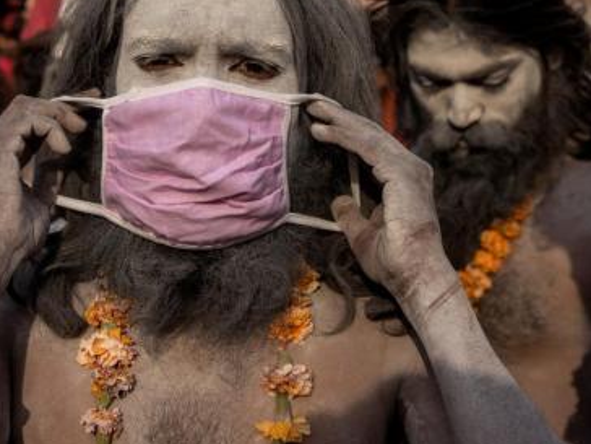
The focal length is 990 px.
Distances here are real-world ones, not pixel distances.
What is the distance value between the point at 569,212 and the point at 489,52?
2.47ft

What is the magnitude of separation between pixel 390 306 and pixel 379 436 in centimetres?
33

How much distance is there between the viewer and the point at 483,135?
4.19 m

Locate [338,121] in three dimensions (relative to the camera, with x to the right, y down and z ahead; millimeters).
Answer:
(109, -262, 2584)

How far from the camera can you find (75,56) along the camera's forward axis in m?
2.80

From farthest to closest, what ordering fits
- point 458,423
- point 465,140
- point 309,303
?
point 465,140, point 309,303, point 458,423

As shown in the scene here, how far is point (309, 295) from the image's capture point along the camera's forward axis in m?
2.73

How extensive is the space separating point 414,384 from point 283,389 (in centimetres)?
33

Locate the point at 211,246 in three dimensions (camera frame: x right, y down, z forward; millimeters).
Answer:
(-220, 62, 2598)

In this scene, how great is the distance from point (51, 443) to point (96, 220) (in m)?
0.60

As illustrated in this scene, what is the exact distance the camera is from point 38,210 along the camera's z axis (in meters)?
2.55

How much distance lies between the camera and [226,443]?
2.58m

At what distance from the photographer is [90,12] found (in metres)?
2.74

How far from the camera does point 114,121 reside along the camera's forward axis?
2592mm

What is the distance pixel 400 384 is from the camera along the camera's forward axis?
8.57 feet

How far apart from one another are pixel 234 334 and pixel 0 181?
2.34 feet

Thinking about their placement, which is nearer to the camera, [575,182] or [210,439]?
[210,439]

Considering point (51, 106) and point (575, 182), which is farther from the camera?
point (575, 182)

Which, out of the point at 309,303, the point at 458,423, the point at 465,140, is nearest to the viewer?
the point at 458,423

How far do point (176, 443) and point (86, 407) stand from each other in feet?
0.80

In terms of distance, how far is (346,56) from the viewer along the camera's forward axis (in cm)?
279

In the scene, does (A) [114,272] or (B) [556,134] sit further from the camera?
(B) [556,134]

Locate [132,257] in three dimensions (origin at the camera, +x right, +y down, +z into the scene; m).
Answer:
(-0.43, 0.09, 2.61)
